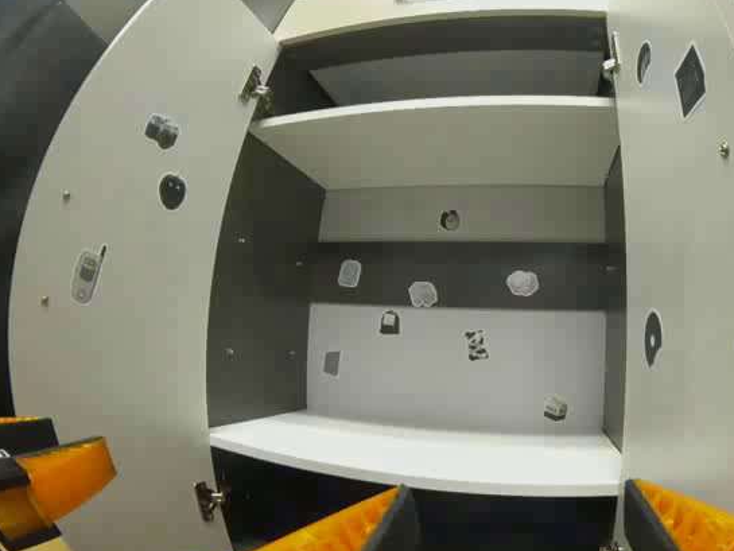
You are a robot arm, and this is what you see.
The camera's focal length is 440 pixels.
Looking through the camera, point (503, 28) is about 471 millimetres away.
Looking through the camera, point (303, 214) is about 740 millimetres away.
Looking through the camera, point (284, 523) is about 572 millimetres away.
